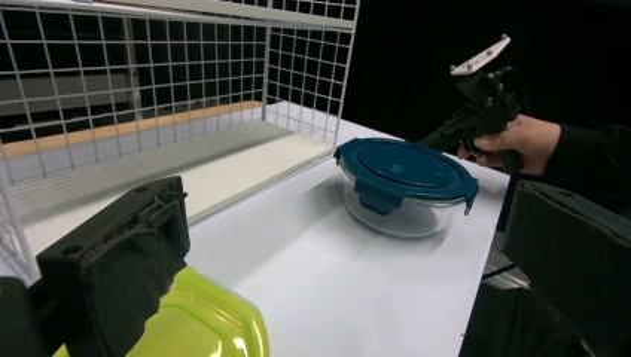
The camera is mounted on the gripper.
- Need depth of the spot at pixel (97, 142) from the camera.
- 42.8 cm
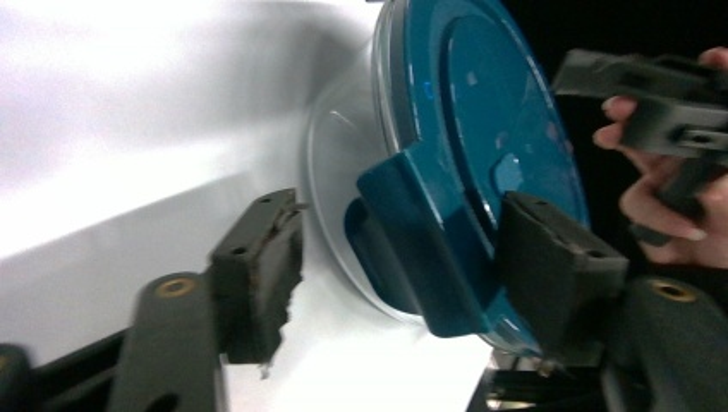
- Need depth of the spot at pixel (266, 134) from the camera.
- 14.0 cm
